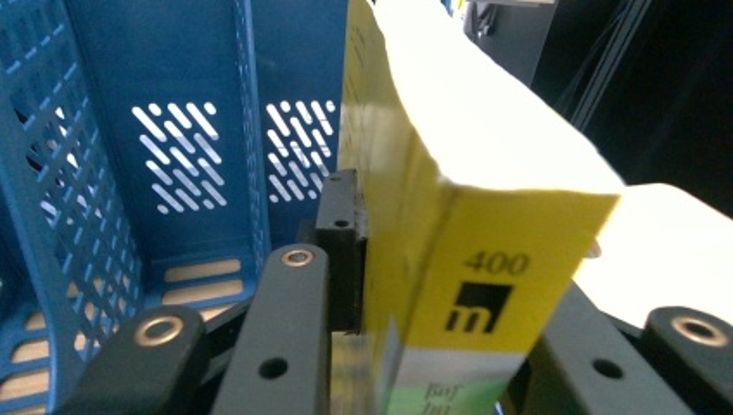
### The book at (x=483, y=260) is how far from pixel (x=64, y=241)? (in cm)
18.3

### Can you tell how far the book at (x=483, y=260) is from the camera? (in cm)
4.6

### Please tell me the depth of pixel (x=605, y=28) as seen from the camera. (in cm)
135.6

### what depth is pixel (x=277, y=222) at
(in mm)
322

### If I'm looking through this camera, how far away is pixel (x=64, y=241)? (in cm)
15.9

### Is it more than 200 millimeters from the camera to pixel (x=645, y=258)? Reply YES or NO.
YES.

